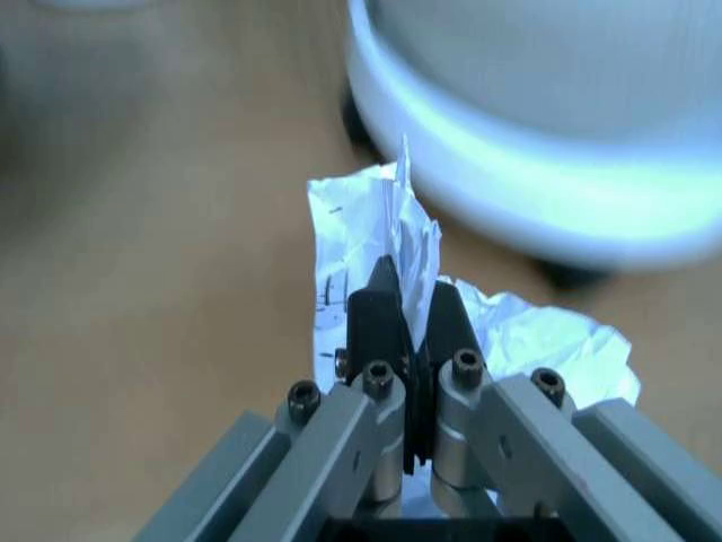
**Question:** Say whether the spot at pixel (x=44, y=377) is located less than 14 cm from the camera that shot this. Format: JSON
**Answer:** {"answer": false}

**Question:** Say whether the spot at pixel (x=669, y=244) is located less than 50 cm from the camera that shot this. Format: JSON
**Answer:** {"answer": true}

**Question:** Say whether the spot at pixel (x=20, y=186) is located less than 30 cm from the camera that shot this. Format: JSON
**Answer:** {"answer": false}

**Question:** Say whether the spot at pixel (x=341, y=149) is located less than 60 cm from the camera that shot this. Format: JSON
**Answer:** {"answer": true}

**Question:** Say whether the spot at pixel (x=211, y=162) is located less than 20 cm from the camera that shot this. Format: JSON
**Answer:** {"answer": false}

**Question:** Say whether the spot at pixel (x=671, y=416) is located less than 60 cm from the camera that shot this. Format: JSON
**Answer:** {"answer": true}

